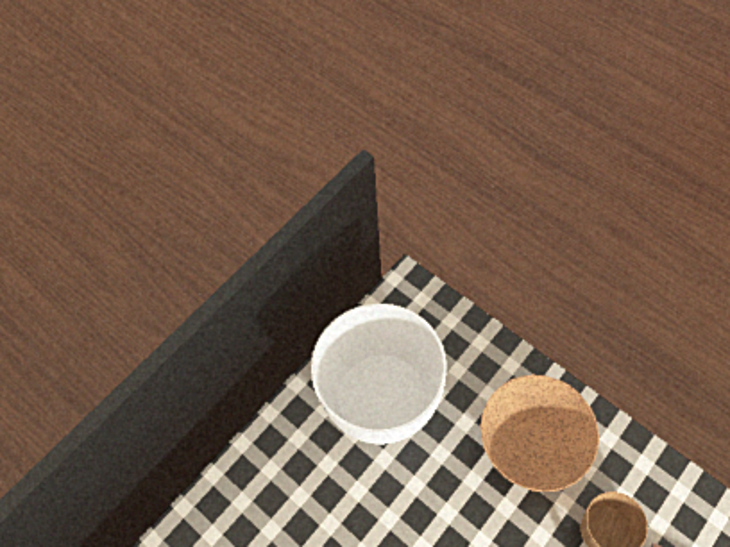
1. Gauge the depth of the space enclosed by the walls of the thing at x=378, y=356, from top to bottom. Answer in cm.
12.2
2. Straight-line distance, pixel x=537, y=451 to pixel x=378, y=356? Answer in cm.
24.9
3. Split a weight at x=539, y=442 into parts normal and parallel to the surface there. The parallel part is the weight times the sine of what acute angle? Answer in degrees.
0
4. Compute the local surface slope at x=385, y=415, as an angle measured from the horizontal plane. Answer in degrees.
0
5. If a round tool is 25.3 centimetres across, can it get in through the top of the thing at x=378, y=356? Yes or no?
No.
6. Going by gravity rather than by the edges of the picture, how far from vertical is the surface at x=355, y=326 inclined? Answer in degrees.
5
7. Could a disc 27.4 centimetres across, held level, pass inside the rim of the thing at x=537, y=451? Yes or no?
No.
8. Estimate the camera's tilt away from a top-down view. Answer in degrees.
27
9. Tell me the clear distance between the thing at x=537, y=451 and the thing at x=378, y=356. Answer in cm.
5.7
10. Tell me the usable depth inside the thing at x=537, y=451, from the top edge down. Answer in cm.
6.0
